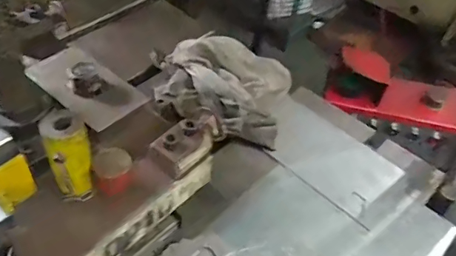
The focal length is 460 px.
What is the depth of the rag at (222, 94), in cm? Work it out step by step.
Edge pixels: (149, 54), (288, 92)
Physical size: about 24.7 cm
Apparent size = sqrt((288 - 149)^2 + (92 - 54)^2) = 144 px
Distance from the camera = focal length * physical size / apparent size = 460 * 24.7 / 144 = 78.9 cm
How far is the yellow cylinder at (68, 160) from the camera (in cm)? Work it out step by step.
Edge pixels: (58, 109), (84, 201)
Physical size: about 9.8 cm
Apparent size = sqrt((84 - 58)^2 + (201 - 109)^2) = 96 px
Distance from the camera = focal length * physical size / apparent size = 460 * 9.8 / 96 = 47.0 cm
